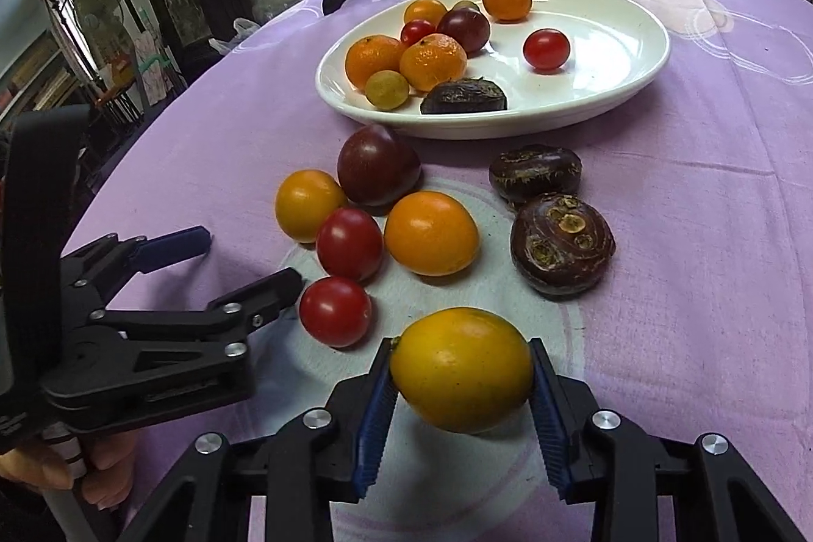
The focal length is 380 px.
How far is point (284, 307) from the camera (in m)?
0.160
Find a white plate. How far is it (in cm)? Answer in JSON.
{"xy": [614, 94], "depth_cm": 15.9}
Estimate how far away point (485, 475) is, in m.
0.112
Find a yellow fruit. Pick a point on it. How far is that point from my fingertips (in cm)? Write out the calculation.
Where the fingertips would meet: pixel (466, 357), depth ≈ 12.9 cm
Yellow fruit: pixel (463, 369), depth ≈ 9.4 cm
Ahead = object depth - fingertip depth = 9.4 - 12.9 = -3.5 cm
Right of the fingertips ≈ -0.1 cm
Down from the fingertips ≈ -0.7 cm
Total distance = sqrt(ahead^2 + right^2 + down^2) = sqrt((-3.5)^2 + (-0.1)^2 + (-0.7)^2) = 3.6 cm
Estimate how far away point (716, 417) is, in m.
0.104
